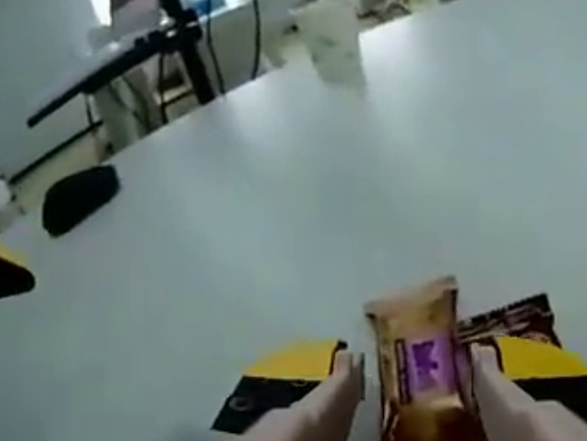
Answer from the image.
Input: how far away is the spot at pixel (182, 362) from the spot at pixel (264, 103)
[millimetres]
Output: 312 mm
Input: Need depth of the white table at (430, 159) from the camera. [millimetres]
Output: 243 mm
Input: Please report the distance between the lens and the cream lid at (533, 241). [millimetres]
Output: I don't see any cream lid in this image.
